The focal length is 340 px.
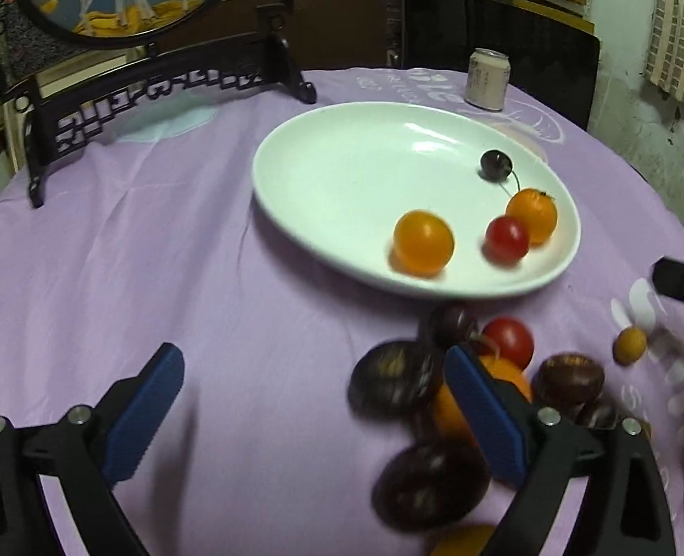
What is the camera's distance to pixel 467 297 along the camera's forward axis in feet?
0.510

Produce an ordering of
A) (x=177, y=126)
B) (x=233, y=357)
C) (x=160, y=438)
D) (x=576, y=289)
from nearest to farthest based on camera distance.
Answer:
(x=160, y=438) < (x=233, y=357) < (x=576, y=289) < (x=177, y=126)

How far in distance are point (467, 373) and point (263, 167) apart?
19.1 centimetres

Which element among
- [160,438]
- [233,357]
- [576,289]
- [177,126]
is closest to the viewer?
[160,438]

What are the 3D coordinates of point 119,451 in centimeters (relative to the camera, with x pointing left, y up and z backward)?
(5.3, -4.5, -6.2)

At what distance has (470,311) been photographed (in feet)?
0.514

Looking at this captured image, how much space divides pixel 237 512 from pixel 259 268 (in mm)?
140

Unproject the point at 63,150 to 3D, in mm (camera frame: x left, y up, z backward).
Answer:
(351, 156, -297)

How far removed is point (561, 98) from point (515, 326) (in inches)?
57.35

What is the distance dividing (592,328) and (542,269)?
59 millimetres

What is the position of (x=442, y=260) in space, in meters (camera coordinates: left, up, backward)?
(-0.056, 0.009, -0.181)

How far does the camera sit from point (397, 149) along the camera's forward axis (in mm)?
305

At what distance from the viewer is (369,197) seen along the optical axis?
0.252 meters

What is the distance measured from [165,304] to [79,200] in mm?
191

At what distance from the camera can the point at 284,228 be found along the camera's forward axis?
7.01 inches

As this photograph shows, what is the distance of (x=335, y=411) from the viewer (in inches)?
5.88

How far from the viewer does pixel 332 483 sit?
126 millimetres

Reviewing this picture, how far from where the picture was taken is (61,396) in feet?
0.430

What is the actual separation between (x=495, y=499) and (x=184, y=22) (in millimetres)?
512

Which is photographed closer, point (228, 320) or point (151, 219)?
point (228, 320)

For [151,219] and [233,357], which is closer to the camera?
[233,357]

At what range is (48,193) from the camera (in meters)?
0.265

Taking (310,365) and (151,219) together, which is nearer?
(310,365)
